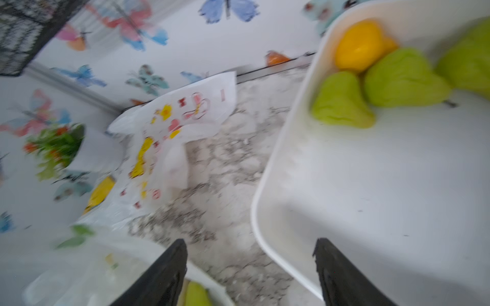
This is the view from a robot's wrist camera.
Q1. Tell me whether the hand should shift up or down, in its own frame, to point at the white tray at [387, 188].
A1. down

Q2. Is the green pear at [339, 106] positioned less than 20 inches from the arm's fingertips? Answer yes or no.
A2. yes

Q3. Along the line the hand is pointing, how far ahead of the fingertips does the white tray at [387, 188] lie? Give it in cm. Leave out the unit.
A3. 12.2

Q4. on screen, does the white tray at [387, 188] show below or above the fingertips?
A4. above

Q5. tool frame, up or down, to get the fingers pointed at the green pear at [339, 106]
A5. up

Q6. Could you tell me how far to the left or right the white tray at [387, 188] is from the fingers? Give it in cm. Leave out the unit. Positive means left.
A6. -18.5

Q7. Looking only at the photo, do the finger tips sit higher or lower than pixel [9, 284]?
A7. higher

